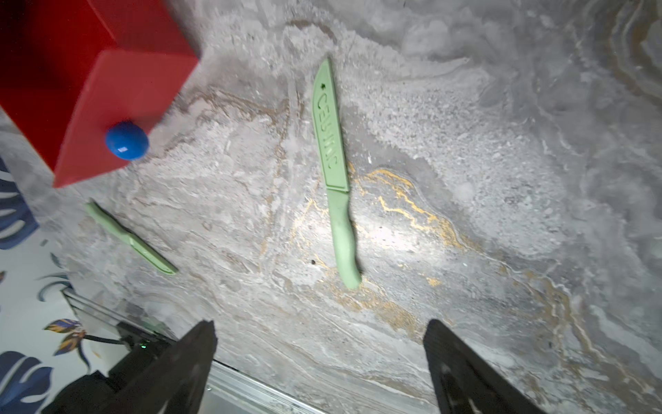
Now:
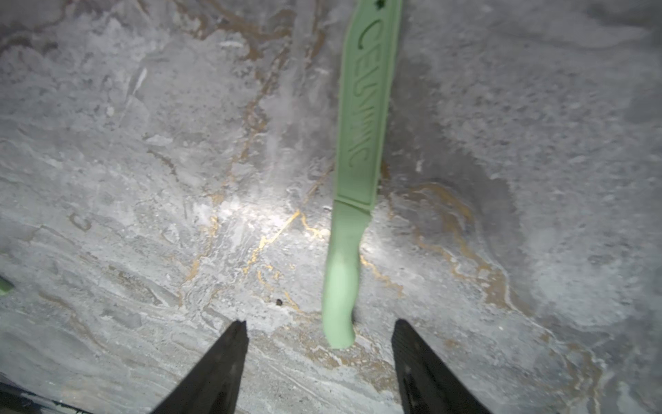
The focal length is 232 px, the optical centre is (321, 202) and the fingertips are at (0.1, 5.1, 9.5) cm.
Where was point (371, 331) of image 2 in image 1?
[375, 277]
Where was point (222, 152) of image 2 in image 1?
[267, 173]
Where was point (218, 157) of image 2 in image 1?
[266, 176]
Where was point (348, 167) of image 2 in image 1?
[328, 169]
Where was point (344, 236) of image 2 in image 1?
[334, 208]
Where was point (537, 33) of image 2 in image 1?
[407, 76]
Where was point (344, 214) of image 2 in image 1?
[332, 195]
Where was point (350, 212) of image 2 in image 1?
[335, 194]
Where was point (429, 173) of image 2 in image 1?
[376, 163]
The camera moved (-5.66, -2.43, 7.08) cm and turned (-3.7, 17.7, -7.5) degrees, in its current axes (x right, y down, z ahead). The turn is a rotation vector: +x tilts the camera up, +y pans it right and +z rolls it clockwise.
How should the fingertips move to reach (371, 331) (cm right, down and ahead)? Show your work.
In image 1: (375, 277)
Lens distortion: small
Without the rotation = (375, 277) rotated by (3.7, -17.7, 7.5) degrees = (293, 261)
Disparity in x = 293 − 371 = -78 px
Pixels from centre = 293 − 321 = -28 px
Depth = (focal length × move right − pixels from centre × move ahead) ÷ disparity = (232 × (-5.66) − (-28) × 7.08) ÷ (-78) = (-1313.12 − (-198.24)) ÷ (-78) = -1114.88 ÷ (-78) = 14.3 cm
Right of the camera ≈ 3.1 cm
Down from the camera ≈ 7.5 cm
From the fingertips = (right, down, depth) − fingertips = (3.1, 7.5, 14.3) − (0.1, 5.1, 9.5) = (3.0, 2.4, 4.8) cm
Would closing now pinch that exact spot? no
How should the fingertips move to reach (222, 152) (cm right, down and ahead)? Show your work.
In image 1: (267, 173)
Lens distortion: small
Without the rotation = (267, 173) rotated by (3.7, -17.7, 7.5) degrees = (188, 140)
Disparity in x = 188 − 222 = -34 px
Pixels from centre = 188 − 321 = -133 px
Depth = (focal length × move right − pixels from centre × move ahead) ÷ disparity = (232 × (-5.66) − (-133) × 7.08) ÷ (-34) = (-1313.12 − (-941.64)) ÷ (-34) = -371.48 ÷ (-34) = 10.9 cm
Right of the camera = (x − centre x) × depth ÷ focal length = (222 − 321) × 10.9 ÷ 232 = -4.7 cm
Down from the camera = (y − centre y) × depth ÷ focal length = (152 − 202) × 10.9 ÷ 232 = -2.3 cm
From the fingertips = (right, down, depth) − fingertips = (-4.7, -2.3, 10.9) − (0.1, 5.1, 9.5) = (-4.8, -7.4, 1.4) cm
Would closing now pinch that exact spot? no
